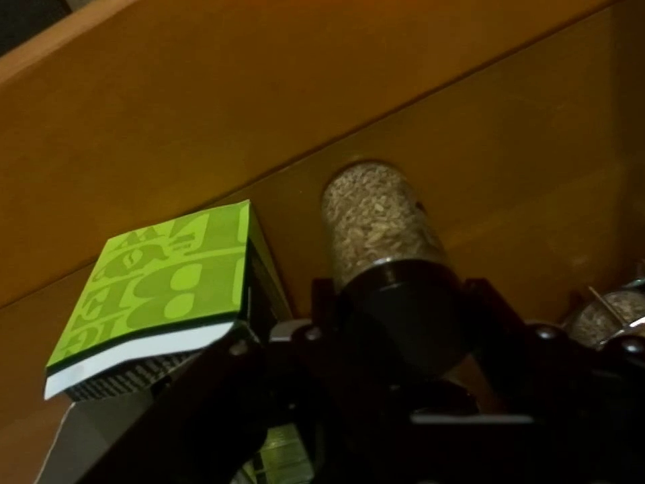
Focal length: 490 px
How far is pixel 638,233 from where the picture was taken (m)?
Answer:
It's about 0.252m away.
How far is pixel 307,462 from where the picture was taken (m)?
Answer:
It's about 0.223m away.
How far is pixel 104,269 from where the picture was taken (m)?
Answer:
It's about 0.199m away.
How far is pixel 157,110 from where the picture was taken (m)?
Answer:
It's about 0.198m away.
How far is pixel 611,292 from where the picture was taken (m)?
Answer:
It's about 0.250m away.
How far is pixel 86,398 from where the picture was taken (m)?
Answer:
It's about 0.163m away.
